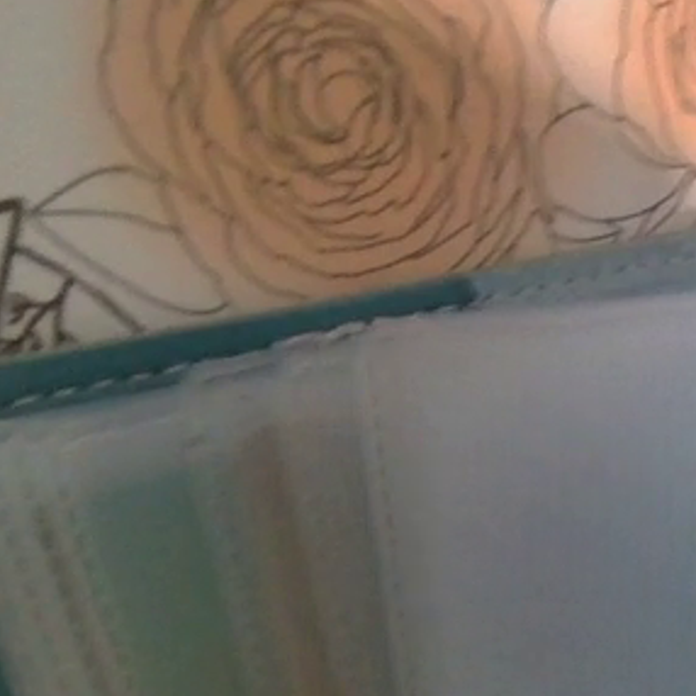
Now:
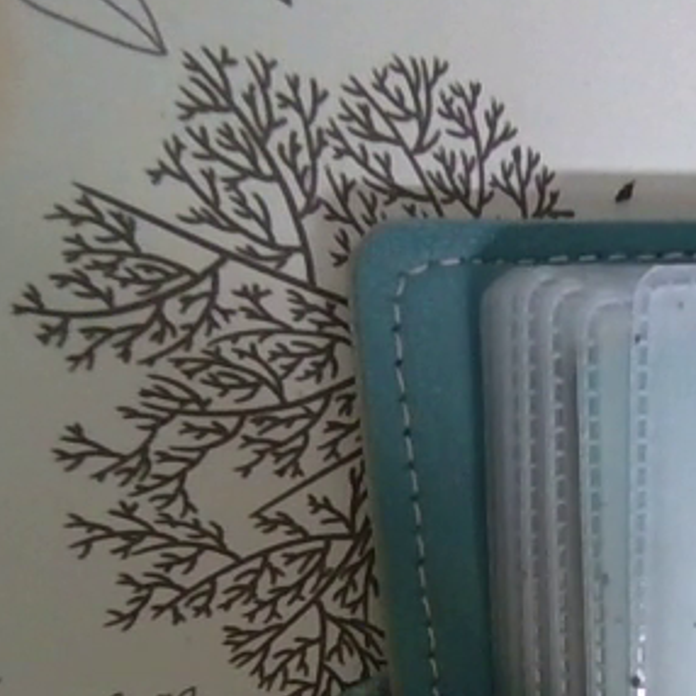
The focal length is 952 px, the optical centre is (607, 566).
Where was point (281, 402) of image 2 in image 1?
moved
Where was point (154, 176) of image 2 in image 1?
out of view
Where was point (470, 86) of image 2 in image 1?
out of view
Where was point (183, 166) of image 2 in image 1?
out of view
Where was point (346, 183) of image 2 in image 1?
out of view
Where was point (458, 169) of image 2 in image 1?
moved
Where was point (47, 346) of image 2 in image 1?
out of view
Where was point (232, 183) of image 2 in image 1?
out of view
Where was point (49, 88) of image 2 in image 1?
out of view
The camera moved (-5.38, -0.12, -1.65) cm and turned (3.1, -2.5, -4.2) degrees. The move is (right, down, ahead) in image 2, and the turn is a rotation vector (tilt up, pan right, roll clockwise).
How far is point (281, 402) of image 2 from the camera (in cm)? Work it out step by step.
In image 1: it moved, so can't triangulate
Depth ≈ 8.2 cm
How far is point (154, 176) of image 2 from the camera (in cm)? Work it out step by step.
In image 1: out of view, so can't triangulate
Depth ≈ 7.5 cm
